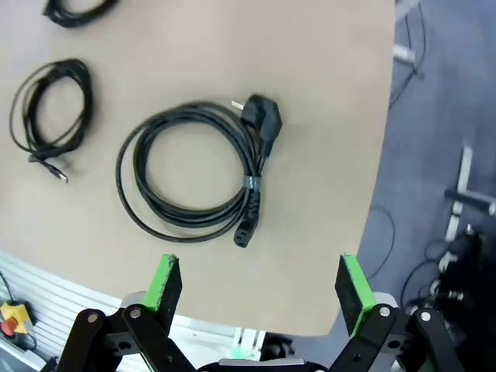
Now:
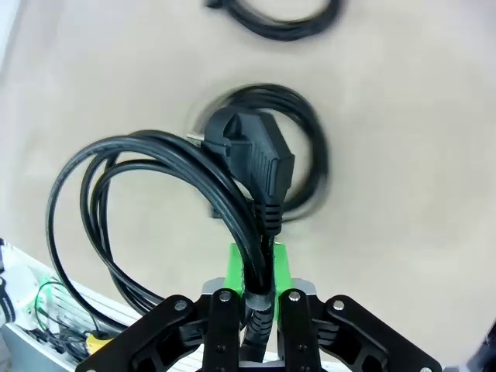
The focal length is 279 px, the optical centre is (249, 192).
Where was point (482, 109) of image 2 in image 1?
[249, 32]
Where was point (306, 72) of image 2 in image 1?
[87, 44]
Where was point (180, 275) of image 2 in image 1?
[23, 215]
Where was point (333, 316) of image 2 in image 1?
on the gripper
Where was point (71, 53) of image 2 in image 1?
out of view
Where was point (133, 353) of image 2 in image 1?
on the gripper
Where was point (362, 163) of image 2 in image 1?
[121, 103]
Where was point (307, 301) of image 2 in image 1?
on the gripper
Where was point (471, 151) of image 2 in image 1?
[235, 73]
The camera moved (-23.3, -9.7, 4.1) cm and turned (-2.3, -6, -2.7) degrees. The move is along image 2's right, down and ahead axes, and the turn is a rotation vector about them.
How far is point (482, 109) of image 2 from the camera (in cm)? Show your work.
Match in image 1: (249, 32)
Lens distortion: too large to triangulate
Depth by eye ≈ 23.2 cm
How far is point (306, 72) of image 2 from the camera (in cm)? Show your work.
Match in image 1: (87, 44)
Lens distortion: too large to triangulate
Depth by eye ≈ 26.1 cm
